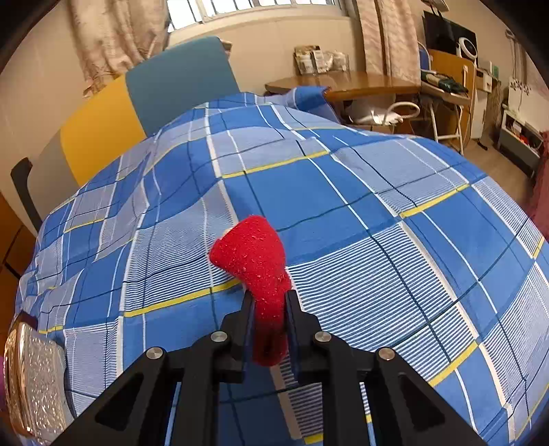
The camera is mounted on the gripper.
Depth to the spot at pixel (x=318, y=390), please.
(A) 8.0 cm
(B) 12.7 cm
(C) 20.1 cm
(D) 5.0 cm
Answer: (B)
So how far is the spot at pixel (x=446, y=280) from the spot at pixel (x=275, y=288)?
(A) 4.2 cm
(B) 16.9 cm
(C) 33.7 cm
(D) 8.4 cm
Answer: (B)
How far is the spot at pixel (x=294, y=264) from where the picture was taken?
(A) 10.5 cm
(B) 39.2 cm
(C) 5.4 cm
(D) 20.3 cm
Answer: (D)
